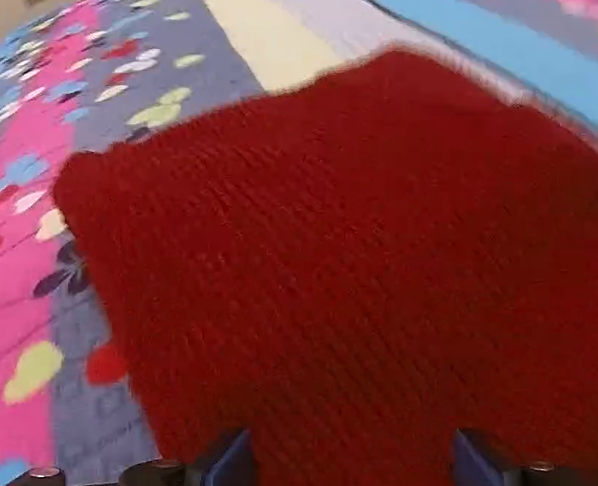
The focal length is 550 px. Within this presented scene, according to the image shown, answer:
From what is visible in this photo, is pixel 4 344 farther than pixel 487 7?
No

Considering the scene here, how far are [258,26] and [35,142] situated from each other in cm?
32.8

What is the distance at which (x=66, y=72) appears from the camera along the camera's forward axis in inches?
30.64

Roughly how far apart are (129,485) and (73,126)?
1.919ft

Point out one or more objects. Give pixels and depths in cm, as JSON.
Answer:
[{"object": "striped bedspread", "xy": [4, 286], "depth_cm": 38.8}]

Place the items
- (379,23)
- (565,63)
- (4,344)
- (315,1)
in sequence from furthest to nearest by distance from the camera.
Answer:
1. (315,1)
2. (379,23)
3. (565,63)
4. (4,344)

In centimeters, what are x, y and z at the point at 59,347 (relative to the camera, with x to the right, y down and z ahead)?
(-15.4, 6.2, 32.2)

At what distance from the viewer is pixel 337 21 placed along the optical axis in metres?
0.670

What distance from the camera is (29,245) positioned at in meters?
0.423

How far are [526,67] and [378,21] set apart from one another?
224mm

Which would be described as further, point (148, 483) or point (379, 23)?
point (379, 23)

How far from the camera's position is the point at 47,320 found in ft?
1.134

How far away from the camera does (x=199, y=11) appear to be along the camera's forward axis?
0.847 metres

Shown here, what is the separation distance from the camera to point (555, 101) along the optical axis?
1.390 feet

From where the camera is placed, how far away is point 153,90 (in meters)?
0.614

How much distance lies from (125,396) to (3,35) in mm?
1915

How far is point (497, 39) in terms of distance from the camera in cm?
54.4

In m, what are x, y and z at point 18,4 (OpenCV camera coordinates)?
(-1.011, -0.871, 1.653)
